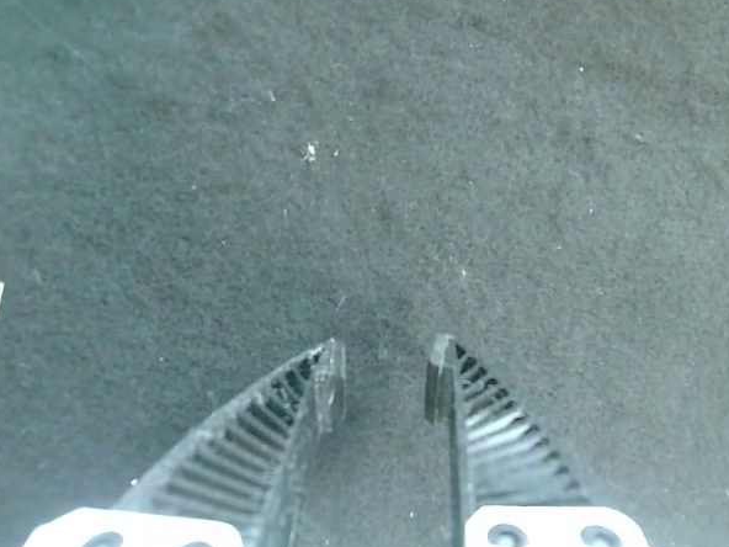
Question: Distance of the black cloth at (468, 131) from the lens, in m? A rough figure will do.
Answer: approx. 0.18 m

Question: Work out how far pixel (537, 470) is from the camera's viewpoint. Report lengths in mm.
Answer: approx. 90 mm

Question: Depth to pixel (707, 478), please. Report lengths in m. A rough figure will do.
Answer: approx. 0.17 m

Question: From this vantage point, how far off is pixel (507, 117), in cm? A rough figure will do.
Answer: approx. 18 cm

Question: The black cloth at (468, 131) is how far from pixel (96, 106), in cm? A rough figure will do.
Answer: approx. 11 cm

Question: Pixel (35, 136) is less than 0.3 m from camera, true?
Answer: yes

